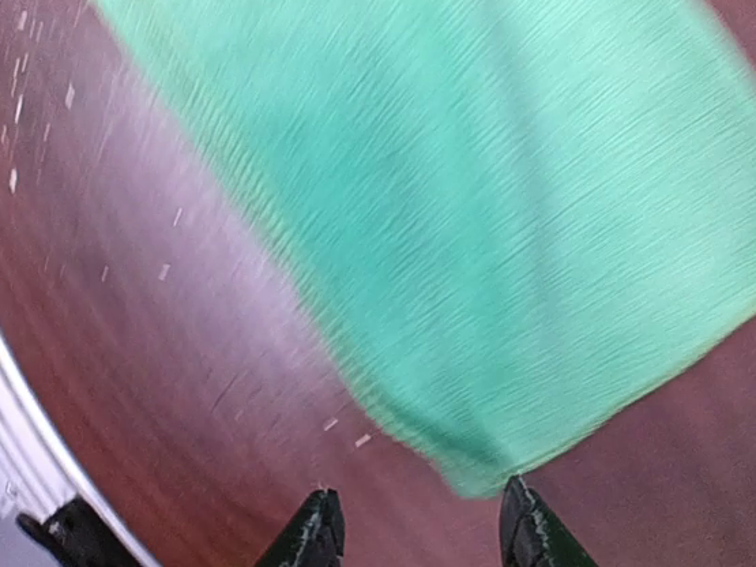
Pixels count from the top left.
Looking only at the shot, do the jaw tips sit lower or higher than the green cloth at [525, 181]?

lower

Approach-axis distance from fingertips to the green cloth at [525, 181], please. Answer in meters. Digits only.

0.058

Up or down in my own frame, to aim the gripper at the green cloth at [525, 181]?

up

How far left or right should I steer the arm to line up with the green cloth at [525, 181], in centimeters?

right by 2.8

